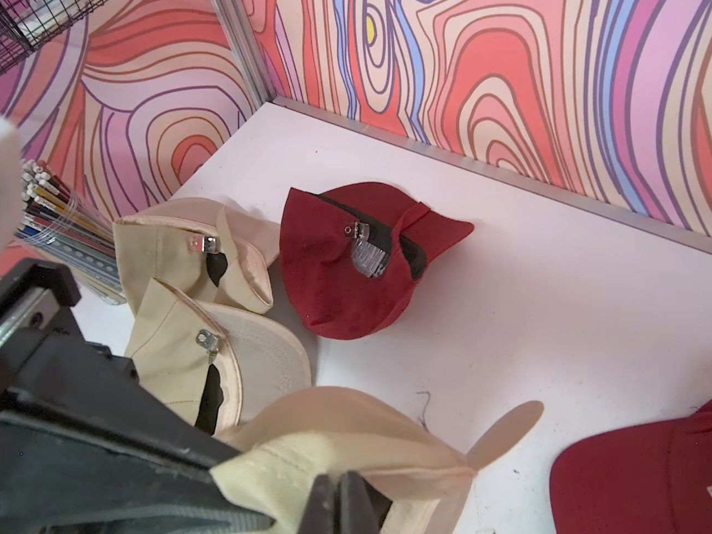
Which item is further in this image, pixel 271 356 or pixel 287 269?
pixel 287 269

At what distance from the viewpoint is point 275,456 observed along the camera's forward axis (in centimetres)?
10.7

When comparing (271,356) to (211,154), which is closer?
(271,356)

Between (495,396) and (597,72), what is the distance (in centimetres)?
32.9

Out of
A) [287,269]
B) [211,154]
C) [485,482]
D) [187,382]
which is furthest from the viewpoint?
[211,154]

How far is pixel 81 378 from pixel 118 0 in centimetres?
60.4

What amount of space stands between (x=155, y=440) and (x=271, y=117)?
660 millimetres

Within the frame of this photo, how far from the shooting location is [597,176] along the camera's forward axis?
47.4 centimetres

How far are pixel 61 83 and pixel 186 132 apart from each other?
0.189 m

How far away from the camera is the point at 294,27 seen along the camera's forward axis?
598 mm

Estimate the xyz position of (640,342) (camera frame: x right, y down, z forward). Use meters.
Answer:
(0.282, 0.071, 0.376)

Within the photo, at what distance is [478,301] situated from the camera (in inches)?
16.84

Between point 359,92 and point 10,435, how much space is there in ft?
2.011

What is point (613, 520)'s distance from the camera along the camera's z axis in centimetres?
29.1

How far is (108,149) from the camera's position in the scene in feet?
1.857

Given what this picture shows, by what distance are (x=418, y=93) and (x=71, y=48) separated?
473mm

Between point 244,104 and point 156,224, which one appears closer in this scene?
point 156,224

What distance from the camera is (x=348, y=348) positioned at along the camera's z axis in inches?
16.67

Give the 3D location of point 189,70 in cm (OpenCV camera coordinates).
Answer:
(-27.9, -30.5, 61.9)

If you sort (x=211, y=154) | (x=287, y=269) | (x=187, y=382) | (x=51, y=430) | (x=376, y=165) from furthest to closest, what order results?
(x=211, y=154) > (x=376, y=165) > (x=287, y=269) > (x=187, y=382) > (x=51, y=430)

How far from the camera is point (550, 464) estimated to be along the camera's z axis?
334 millimetres

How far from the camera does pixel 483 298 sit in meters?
0.429

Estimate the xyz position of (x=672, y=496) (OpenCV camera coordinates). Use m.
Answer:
(0.239, 0.163, 0.283)
